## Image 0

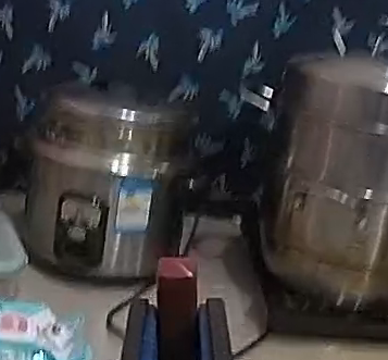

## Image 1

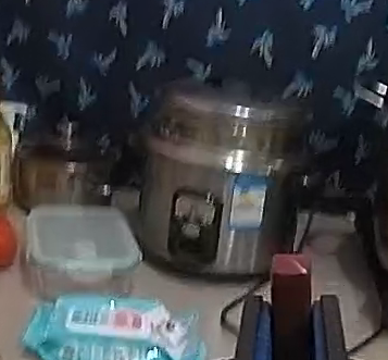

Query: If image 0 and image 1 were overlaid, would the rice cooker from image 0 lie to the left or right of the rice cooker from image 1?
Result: left
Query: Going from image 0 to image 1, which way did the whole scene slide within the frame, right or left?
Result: right
